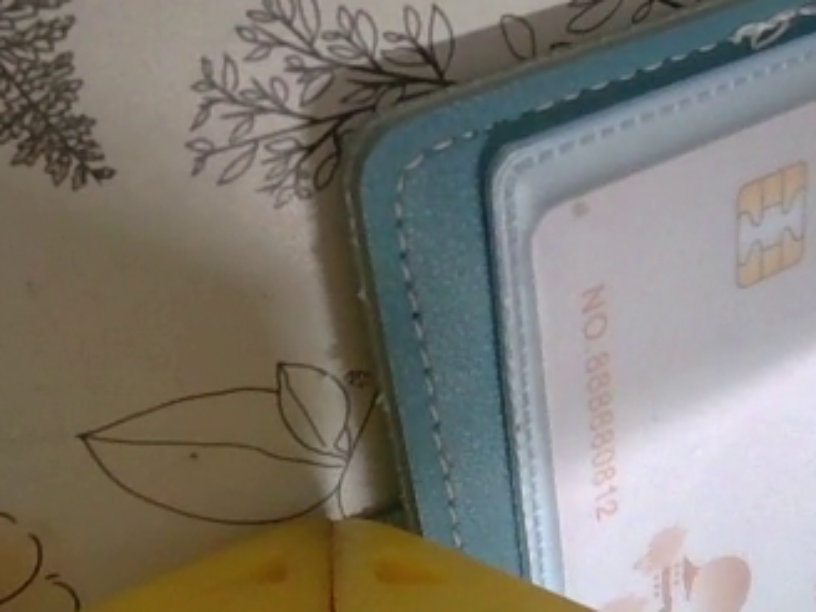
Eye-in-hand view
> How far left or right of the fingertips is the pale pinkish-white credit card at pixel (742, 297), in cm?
Right: 4 centimeters.
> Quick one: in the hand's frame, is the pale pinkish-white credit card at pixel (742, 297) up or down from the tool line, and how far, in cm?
Up: 2 centimeters.
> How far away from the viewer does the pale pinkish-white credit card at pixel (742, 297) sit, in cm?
10 centimeters.
